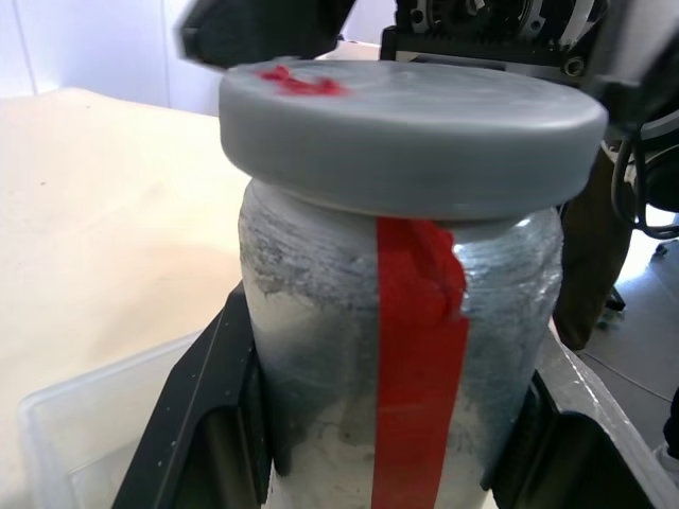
Using depth, how far is the spot at [251, 302] from the spot at [454, 474]?
Answer: 0.041 m.
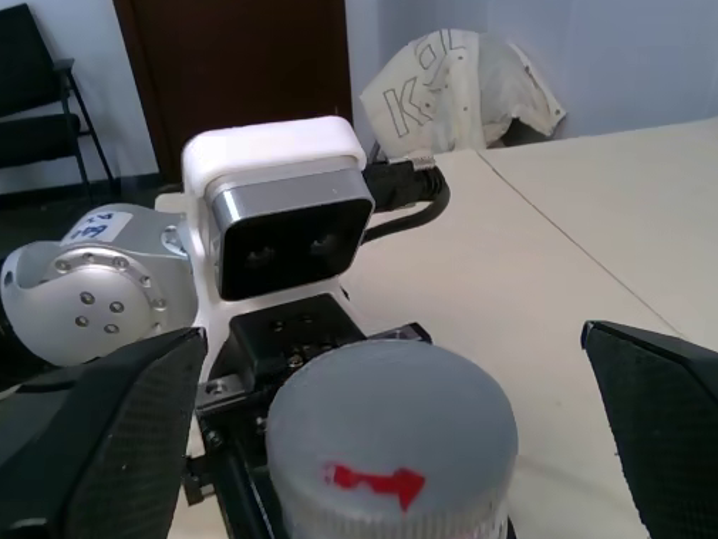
Using depth, how far is the spot at [431, 168] from the spot at [592, 246]?
Answer: 0.379 m.
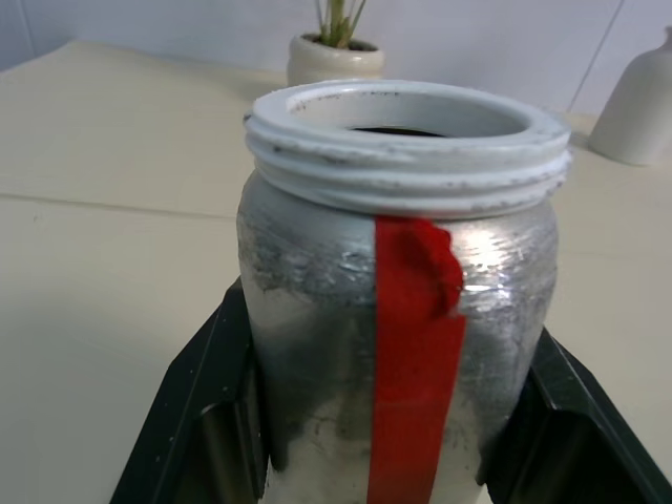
Using depth, how far is the spot at [351, 91] from the spot at [358, 164]?
Answer: 0.025 m.
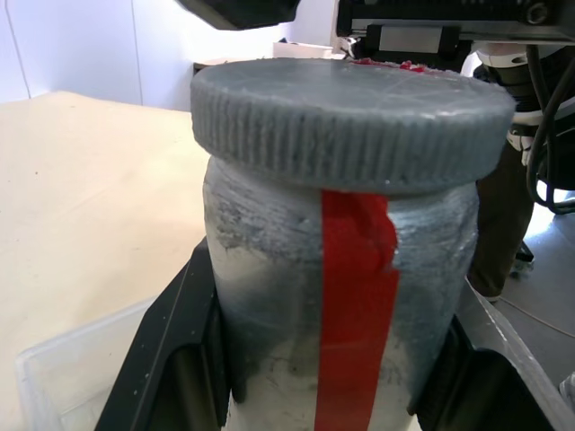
Using depth, how far is the spot at [403, 70] from the jar @ [296, 297]?
Answer: 0.051 m.
